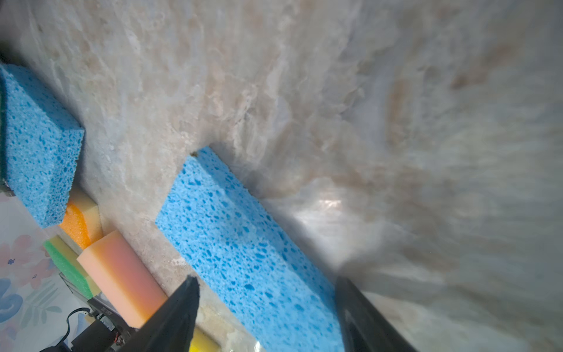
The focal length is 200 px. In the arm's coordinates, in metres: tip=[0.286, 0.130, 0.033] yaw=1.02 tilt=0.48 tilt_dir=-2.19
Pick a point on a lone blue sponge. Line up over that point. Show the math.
Lone blue sponge: pixel (243, 249)
Spot straight below the gripper: (268, 280)
Offset right in the picture ≈ -0.014 m
Offset up in the picture ≈ 0.013 m
Picture right, in the arm's axes = (cos(yaw), sin(yaw)) = (cos(1.02), sin(1.02)) = (0.523, 0.852)
Picture up, in the arm's axes = (-sin(yaw), cos(yaw)) = (-0.852, 0.523)
Move = offset right × picture right + offset up × picture up = -0.014 × (0.523, 0.852) + 0.013 × (-0.852, 0.523) = (-0.018, -0.005) m
New position = tip + move = (0.286, 0.130) + (-0.018, -0.005) = (0.268, 0.125) m
Length of the move = √((-0.018)² + (-0.005)²) = 0.019 m
Lined up to begin with (within 0.02 m)? 0.019 < 0.02, so yes
